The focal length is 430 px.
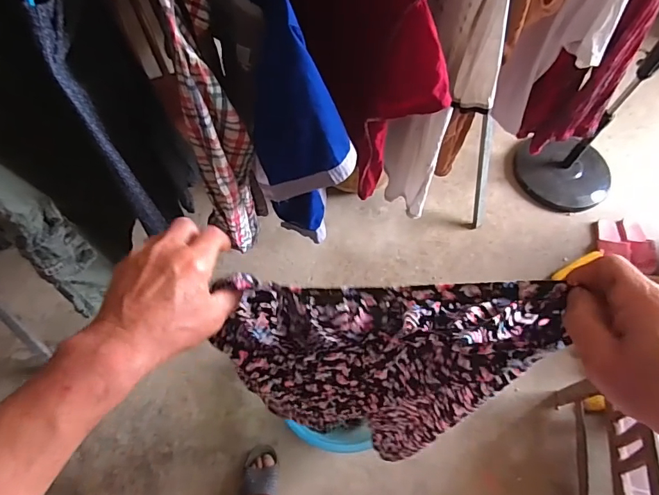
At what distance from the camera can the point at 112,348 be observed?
0.998 feet

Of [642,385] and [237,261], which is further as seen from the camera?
[237,261]

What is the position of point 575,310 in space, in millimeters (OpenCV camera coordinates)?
(171, 44, 301)

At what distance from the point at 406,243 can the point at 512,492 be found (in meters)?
0.841

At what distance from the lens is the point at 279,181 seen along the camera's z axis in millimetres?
683

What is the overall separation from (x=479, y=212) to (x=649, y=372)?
55.71 inches

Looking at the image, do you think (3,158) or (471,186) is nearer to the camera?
(3,158)

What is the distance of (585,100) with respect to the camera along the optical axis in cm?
85.2

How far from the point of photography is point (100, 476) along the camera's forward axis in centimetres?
126.8

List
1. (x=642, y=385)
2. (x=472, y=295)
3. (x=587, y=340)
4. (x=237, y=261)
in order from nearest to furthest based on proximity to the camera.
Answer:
(x=642, y=385), (x=587, y=340), (x=472, y=295), (x=237, y=261)

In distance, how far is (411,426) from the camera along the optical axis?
0.828 meters

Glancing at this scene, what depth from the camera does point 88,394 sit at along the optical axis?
11.11 inches

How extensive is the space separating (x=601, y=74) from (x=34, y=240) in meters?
0.996

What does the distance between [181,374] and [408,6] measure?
3.956ft

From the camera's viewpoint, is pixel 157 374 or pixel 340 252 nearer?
pixel 157 374

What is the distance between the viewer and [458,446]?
1.233m

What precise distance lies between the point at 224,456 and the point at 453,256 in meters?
1.024

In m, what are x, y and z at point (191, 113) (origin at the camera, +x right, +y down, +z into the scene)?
(-0.177, -0.171, 0.557)

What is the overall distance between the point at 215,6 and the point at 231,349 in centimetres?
61.5

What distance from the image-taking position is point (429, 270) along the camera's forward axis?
1616mm

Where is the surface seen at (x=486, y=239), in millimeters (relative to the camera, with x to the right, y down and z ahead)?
(572, -29, 1586)

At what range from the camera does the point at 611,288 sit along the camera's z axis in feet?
0.940

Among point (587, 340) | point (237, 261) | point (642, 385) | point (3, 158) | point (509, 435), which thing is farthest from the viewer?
point (237, 261)
